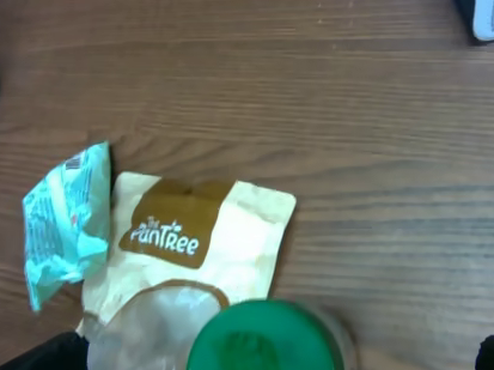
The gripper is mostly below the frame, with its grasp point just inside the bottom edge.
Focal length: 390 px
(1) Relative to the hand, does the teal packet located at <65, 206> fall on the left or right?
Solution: left
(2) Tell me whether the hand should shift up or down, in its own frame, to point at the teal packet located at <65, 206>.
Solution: down
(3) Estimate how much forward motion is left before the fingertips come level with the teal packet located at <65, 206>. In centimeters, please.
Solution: 17.0
